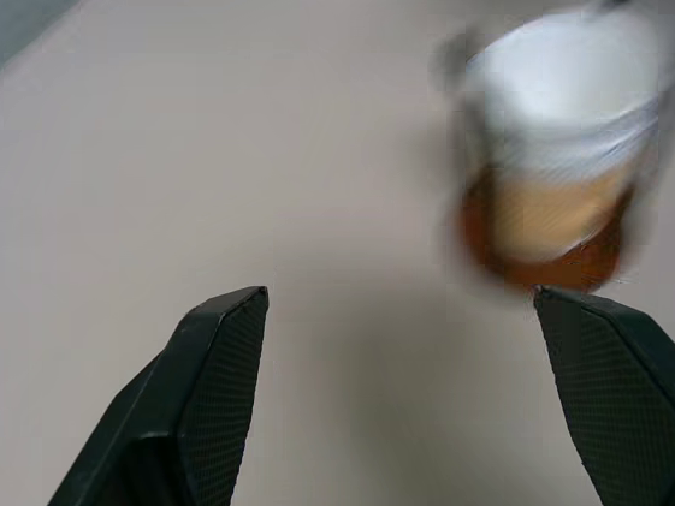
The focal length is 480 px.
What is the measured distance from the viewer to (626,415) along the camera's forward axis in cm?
6.8

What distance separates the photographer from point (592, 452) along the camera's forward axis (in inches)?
3.05

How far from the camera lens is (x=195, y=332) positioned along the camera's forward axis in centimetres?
7.3

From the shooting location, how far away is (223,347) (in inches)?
2.90

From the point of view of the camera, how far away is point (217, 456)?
0.070 metres

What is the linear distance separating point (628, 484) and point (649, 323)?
25 millimetres

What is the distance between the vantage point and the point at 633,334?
7.0 cm

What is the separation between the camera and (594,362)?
0.077 metres

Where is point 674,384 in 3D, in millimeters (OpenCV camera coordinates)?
(45, 18, 62)

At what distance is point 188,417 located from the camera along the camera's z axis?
0.061m

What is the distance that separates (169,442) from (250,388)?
0.031 metres

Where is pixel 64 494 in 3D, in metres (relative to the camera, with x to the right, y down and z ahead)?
(-0.032, 0.029, 0.055)

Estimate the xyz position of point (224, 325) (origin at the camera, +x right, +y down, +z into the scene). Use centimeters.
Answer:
(-1.8, 1.2, 7.6)

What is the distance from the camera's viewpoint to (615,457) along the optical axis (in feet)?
0.232
